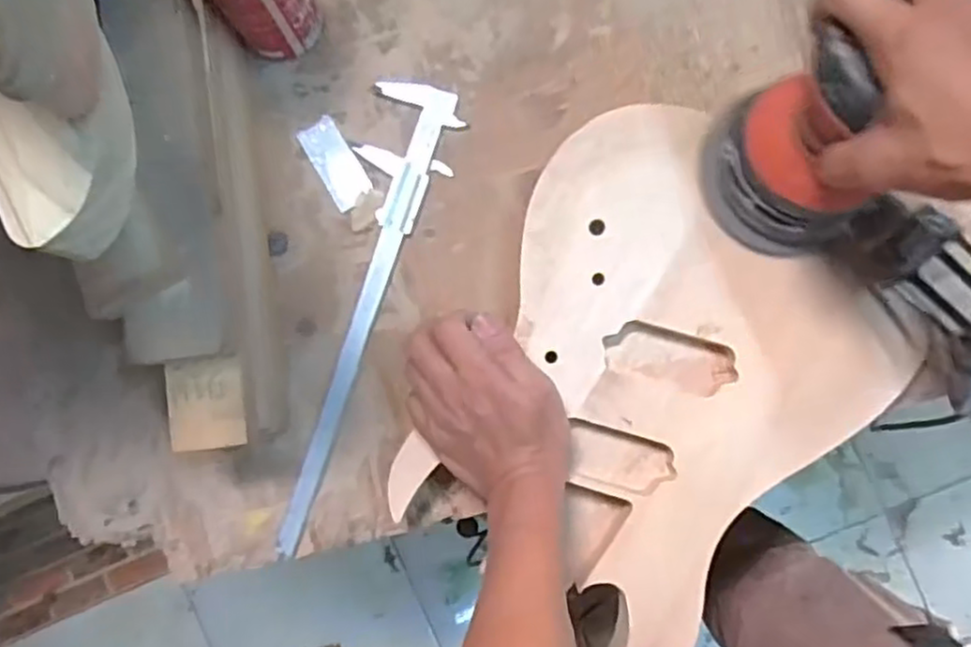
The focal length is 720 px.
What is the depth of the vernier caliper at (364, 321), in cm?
57.9
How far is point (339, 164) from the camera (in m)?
0.57
